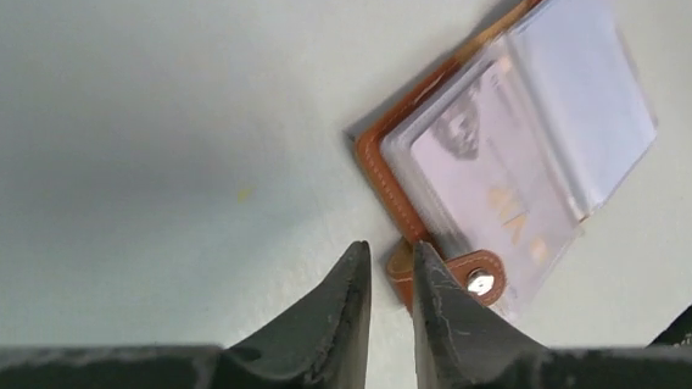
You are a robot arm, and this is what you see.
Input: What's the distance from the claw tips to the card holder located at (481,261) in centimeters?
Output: The gap is 5 cm.
